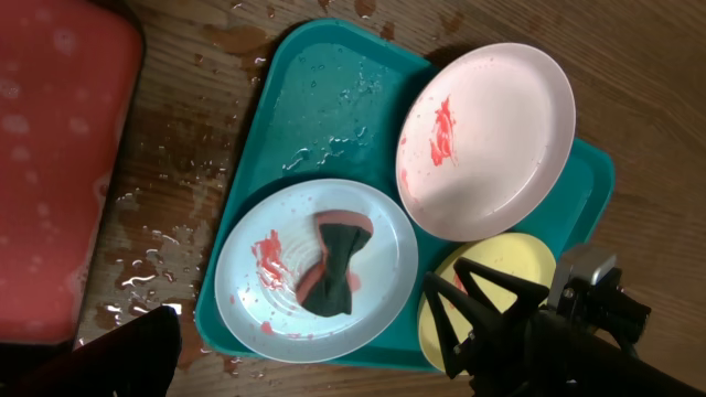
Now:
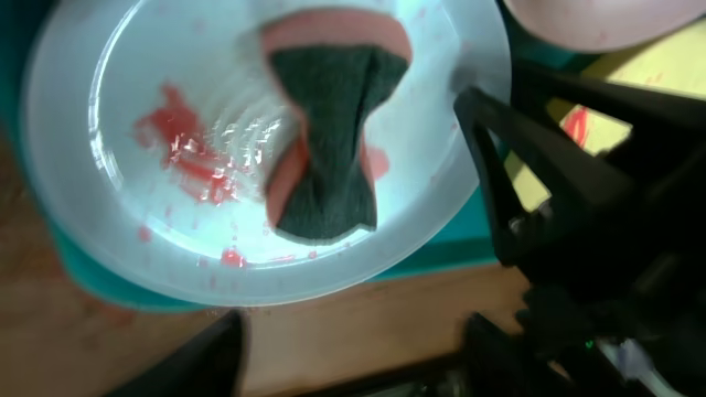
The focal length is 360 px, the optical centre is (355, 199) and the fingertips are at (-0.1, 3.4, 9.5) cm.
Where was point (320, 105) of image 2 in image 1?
[335, 246]
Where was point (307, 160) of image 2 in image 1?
[324, 270]
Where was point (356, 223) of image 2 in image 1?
[341, 311]
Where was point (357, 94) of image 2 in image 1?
[350, 243]
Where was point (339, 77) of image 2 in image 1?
[344, 236]
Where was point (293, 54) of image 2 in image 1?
[329, 225]
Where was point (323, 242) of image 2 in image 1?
[323, 318]
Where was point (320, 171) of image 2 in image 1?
[329, 274]
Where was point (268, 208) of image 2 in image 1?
[297, 296]
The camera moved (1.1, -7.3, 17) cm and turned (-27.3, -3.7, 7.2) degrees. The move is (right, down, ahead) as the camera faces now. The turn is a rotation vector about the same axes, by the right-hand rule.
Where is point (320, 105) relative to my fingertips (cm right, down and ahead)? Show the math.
Same point in image 1: (335, 246)
Lens distortion: small
Corrected for the turn = (335, 246) rotated by (27.3, 3.7, -7.2) degrees = (353, 70)
Disparity in y = 70 - 105 = -35 px
Pixels from centre = 70 - 199 = -129 px
Depth = (focal length · move down - pixels from centre · move ahead) / disparity = (360 · (-7.3) - (-129) · 17) / (-35) = (-2628 - (-2193)) / (-35) = -435 / (-35) = 12.4 cm
Right of the camera = (x - centre x) · depth / focal length = (320 - 355) · 12.4 / 360 = -1.2 cm
Down from the camera = (y - centre y) · depth / focal length = (105 - 199) · 12.4 / 360 = -3.2 cm
Offset = (right, down, depth) - fingertips = (-1.2, -3.2, 12.4) - (-0.1, 3.4, 9.5) = (-1.1, -6.6, 2.9) cm
Between the fingers? no
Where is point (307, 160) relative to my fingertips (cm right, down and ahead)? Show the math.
Same point in image 1: (324, 270)
Lens distortion: small
Corrected for the turn = (324, 270) rotated by (27.3, 3.7, -7.2) degrees = (346, 97)
Disparity in y = 97 - 160 = -63 px
Pixels from centre = 97 - 199 = -102 px
Depth = (focal length · move down - pixels from centre · move ahead) / disparity = (360 · (-7.3) - (-102) · 17) / (-63) = (-2628 - (-1734)) / (-63) = -894 / (-63) = 14.2 cm
Right of the camera = (x - centre x) · depth / focal length = (307 - 355) · 14.2 / 360 = -1.9 cm
Down from the camera = (y - centre y) · depth / focal length = (160 - 199) · 14.2 / 360 = -1.5 cm
Offset = (right, down, depth) - fingertips = (-1.9, -1.5, 14.2) - (-0.1, 3.4, 9.5) = (-1.8, -4.9, 4.7) cm
Between the fingers? no
